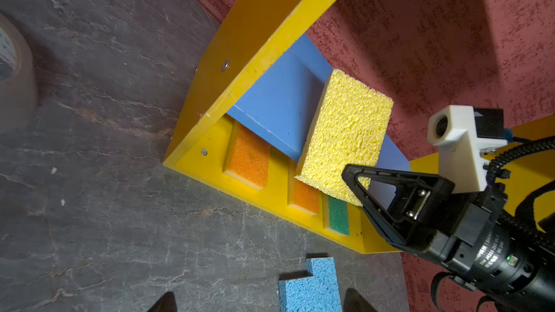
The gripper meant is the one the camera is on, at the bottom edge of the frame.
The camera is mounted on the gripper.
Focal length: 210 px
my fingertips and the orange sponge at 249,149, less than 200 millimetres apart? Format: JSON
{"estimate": false}
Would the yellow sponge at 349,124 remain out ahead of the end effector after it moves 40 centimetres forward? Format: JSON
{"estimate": false}
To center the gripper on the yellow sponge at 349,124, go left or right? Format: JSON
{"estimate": "right"}
